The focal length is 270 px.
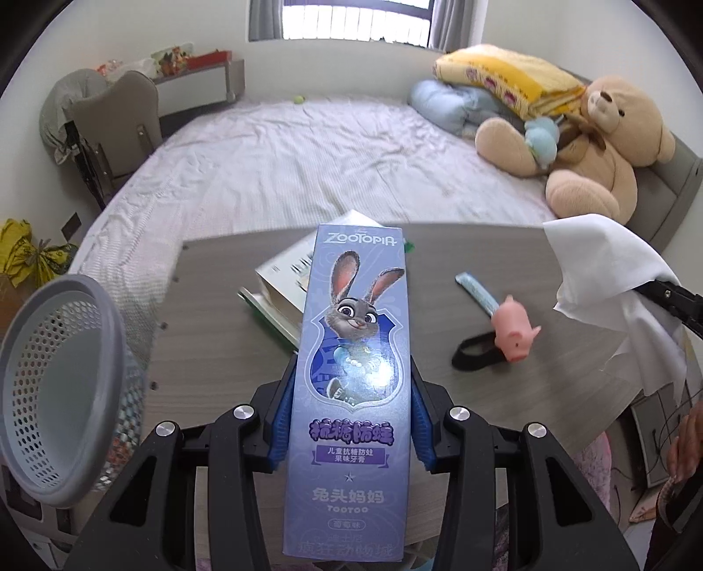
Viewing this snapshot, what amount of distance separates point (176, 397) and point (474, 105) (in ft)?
4.249

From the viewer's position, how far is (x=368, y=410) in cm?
8.8

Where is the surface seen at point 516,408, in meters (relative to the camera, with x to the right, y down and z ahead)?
(0.138, 0.096, 0.182)

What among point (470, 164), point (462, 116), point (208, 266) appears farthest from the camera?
point (462, 116)

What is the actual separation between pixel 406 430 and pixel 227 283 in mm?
215

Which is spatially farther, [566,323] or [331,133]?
[331,133]

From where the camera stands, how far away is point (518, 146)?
68.4 cm

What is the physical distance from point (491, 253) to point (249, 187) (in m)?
0.480

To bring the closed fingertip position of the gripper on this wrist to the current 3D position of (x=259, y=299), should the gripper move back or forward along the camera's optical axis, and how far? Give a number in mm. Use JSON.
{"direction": "forward", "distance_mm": 72}

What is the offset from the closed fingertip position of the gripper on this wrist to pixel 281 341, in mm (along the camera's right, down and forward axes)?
(-56, 3, 77)

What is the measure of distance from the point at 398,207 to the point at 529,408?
1.410 ft

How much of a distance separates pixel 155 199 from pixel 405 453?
68.6cm

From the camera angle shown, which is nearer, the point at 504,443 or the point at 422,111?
the point at 504,443

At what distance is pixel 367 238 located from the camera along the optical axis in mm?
128

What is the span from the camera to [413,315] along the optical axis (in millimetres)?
234

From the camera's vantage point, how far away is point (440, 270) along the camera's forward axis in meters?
0.272

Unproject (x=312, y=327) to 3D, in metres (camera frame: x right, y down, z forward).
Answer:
(-0.015, 0.013, 0.105)

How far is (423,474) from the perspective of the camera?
151mm

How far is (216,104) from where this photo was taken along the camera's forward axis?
1.047m

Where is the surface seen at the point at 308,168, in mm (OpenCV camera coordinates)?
(-103, -297, 584)

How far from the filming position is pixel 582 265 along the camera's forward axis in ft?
0.509

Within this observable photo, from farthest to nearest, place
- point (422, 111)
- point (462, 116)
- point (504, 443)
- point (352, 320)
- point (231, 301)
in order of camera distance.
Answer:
point (422, 111)
point (462, 116)
point (231, 301)
point (352, 320)
point (504, 443)

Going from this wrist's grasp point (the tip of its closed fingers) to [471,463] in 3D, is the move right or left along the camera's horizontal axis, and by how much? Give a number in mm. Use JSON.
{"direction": "right", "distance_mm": 31}

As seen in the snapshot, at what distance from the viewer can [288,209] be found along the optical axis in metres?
0.472

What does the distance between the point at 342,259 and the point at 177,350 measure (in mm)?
172

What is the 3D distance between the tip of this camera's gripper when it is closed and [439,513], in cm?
12.9

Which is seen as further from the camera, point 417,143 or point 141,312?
point 417,143
